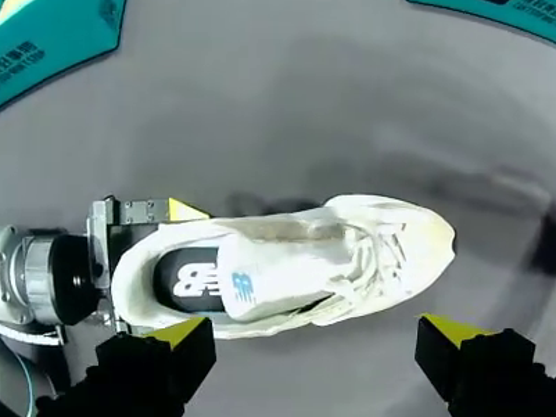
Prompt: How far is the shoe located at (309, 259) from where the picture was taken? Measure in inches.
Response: Around 7.9 inches

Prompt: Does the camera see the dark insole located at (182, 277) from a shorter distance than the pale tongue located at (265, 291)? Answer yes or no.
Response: No

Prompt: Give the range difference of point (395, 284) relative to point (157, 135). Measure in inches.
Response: Around -2.7 inches

